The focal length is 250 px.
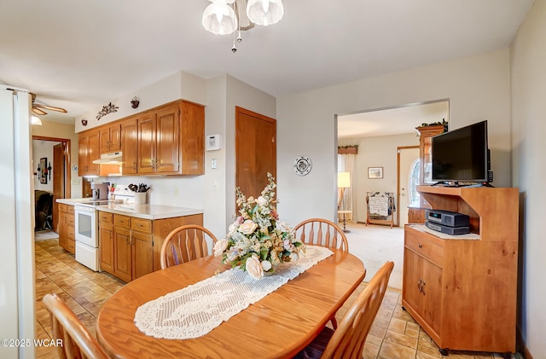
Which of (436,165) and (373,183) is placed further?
(373,183)

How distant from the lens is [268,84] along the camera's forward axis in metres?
3.11

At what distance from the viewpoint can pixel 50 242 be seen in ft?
15.6

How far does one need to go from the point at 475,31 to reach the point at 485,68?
481 mm

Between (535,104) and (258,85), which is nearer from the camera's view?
(535,104)

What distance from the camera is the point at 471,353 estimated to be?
70.8 inches

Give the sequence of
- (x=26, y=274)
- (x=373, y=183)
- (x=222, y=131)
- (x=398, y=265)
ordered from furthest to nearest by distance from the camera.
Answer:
(x=373, y=183) → (x=398, y=265) → (x=222, y=131) → (x=26, y=274)

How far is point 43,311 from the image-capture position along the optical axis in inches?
93.4

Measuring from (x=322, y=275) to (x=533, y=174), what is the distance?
1.60 meters

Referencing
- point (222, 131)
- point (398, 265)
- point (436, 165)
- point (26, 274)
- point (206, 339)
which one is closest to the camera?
point (206, 339)

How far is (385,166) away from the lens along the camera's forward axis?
677 cm

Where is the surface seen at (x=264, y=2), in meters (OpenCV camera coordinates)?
(-0.04, -0.85, 1.22)

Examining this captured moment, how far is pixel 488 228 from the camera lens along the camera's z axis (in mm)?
1757

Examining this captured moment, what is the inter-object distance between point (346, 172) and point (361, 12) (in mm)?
5229

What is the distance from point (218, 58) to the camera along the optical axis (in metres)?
2.44

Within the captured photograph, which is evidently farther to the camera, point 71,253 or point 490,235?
point 71,253

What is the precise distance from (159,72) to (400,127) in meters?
5.07

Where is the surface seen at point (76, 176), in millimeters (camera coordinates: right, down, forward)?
(-3895, -68, 5031)

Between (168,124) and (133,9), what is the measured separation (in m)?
1.35

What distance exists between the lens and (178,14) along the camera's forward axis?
178 centimetres

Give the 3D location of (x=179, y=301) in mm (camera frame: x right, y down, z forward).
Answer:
(-380, 497, 1034)

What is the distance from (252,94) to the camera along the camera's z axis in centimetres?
318

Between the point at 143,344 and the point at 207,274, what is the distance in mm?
567
